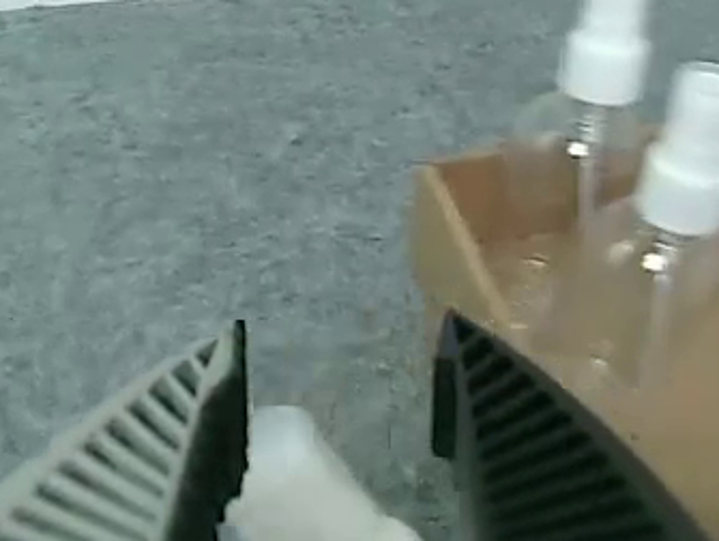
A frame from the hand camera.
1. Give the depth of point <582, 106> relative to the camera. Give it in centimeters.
Estimated at 27.2 centimetres.
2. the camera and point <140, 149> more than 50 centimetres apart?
No
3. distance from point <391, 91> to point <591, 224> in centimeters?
Estimated: 14.2 centimetres.
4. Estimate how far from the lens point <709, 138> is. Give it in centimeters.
About 22.8 centimetres.
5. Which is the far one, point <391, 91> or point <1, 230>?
That's point <391, 91>.
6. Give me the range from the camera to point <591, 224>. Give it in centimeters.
Approximately 27.9 centimetres.
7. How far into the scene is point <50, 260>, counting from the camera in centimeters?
I'd estimate 33.2 centimetres.
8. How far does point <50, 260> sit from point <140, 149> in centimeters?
The distance is about 5.9 centimetres.
